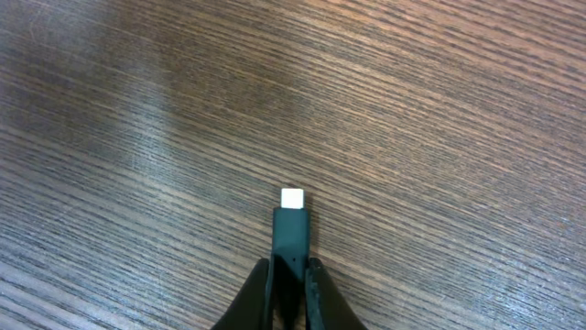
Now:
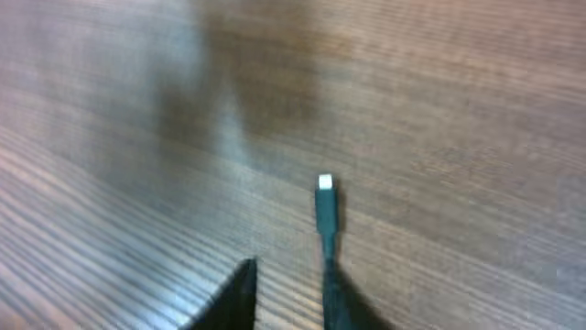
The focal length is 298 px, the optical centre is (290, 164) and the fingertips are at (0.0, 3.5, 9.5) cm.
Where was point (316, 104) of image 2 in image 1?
[301, 93]
